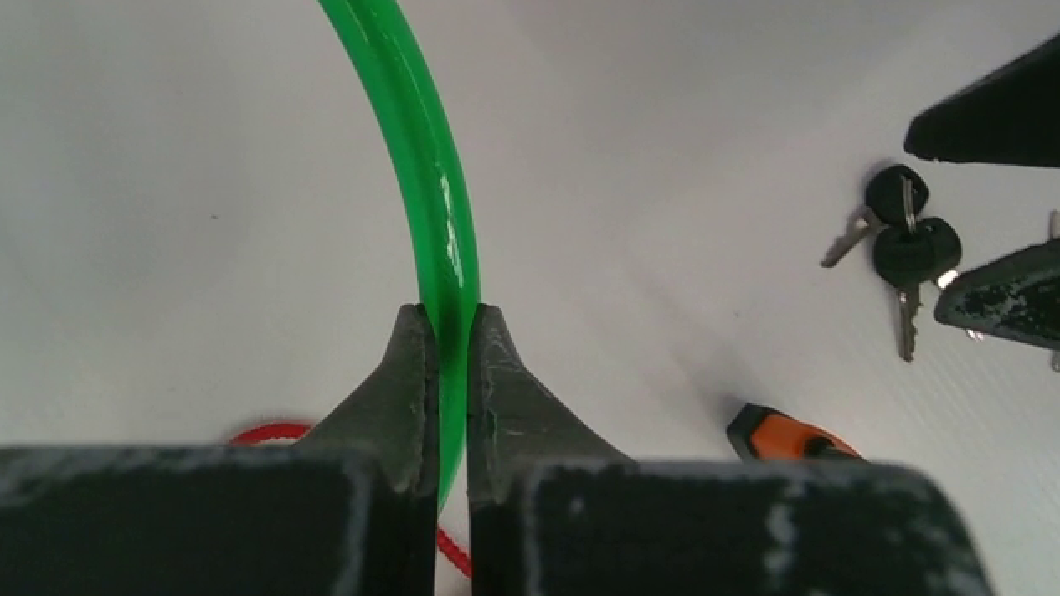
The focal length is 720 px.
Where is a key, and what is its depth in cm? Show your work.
Pixel: (879, 211)
Edges: (825, 266), (917, 174)
Span in the image = √((917 - 825)² + (266 - 174)²) = 130 px
Physical span ≈ 5.4 cm
Distance from the camera = focal length · physical span / span in the image = 720 · 5.4 / 130 = 29.9 cm
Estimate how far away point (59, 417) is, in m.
0.248
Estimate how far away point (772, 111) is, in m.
0.291
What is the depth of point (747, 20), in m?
0.295
